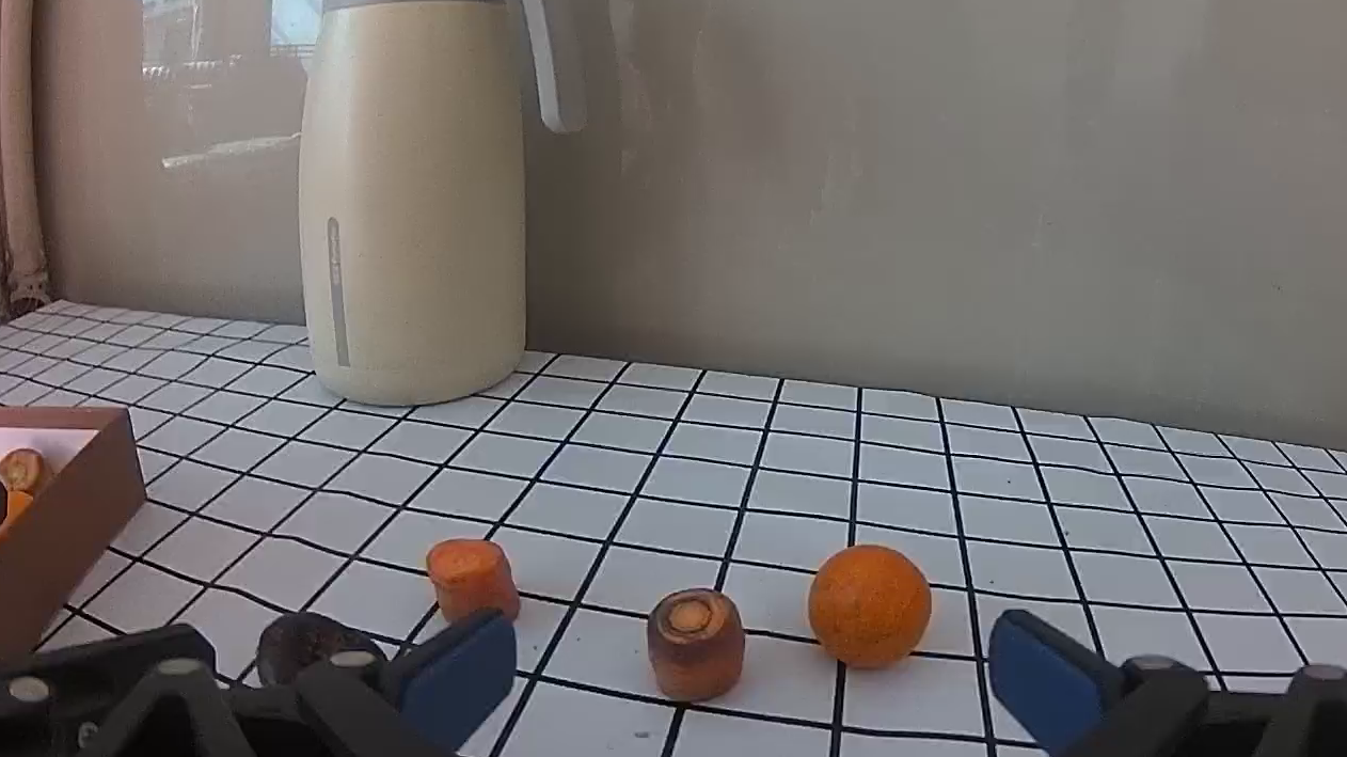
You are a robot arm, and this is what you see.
the brownish carrot chunk near (697, 645) real width (inches) = 1
the brownish carrot chunk near (697, 645) → the orange carrot chunk near (473, 581) length (inches) = 3
